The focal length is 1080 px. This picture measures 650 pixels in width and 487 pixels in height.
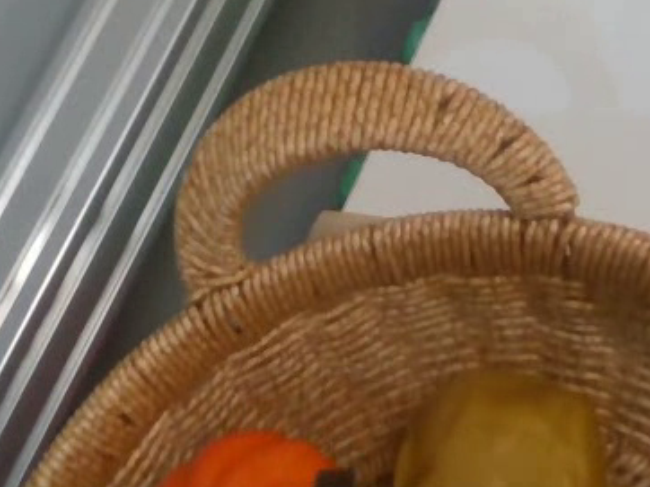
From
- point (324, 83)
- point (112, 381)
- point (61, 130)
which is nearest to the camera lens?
point (324, 83)

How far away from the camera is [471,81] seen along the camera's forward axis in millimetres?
416

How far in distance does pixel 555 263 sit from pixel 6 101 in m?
0.356

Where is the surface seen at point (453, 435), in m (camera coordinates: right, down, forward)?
(0.034, 0.051, 0.281)

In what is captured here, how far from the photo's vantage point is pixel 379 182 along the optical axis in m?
0.413

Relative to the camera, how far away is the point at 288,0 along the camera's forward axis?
63.2 cm

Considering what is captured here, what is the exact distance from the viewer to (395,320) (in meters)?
0.320

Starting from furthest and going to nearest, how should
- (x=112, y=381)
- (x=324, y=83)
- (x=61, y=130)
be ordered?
1. (x=61, y=130)
2. (x=112, y=381)
3. (x=324, y=83)

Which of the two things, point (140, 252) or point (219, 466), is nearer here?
point (219, 466)

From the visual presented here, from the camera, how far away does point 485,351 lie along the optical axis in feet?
1.070

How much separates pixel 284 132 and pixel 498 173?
0.172 feet

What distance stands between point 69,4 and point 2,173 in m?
0.094

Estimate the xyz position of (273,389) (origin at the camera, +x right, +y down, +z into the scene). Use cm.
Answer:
(-1.6, 4.5, 33.5)

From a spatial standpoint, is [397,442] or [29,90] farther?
[29,90]

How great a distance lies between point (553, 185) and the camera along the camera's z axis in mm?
267

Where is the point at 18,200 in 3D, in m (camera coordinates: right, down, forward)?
(-0.146, -0.020, 0.535)

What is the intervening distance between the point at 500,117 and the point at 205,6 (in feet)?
1.063

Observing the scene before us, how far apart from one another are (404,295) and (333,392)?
48 millimetres

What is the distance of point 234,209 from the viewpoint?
277 mm

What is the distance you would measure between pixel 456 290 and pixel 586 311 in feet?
0.121

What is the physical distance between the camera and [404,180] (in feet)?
1.337

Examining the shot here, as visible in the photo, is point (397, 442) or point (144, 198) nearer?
point (397, 442)

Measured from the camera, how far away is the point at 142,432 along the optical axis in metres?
0.315
